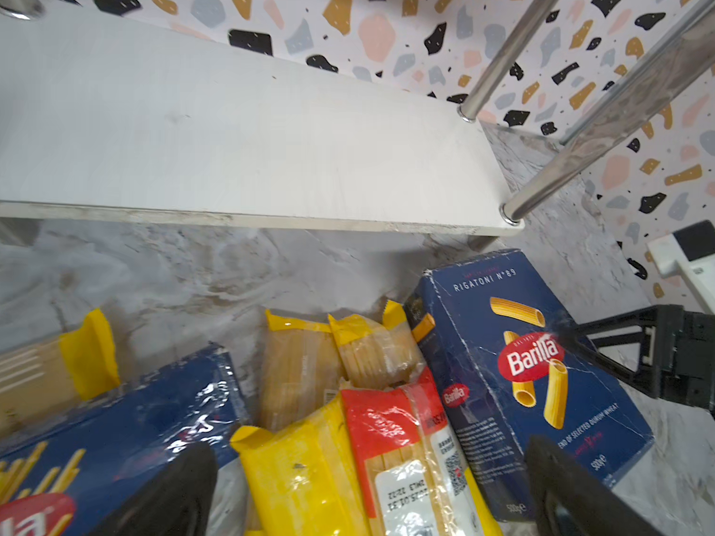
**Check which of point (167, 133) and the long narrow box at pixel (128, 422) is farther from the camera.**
point (167, 133)

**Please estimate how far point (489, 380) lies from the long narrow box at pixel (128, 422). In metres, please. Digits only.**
0.251

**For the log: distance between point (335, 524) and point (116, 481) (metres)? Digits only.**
0.131

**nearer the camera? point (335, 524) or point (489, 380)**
point (335, 524)

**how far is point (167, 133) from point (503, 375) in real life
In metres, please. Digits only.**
0.332

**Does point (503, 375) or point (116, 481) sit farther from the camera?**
point (503, 375)

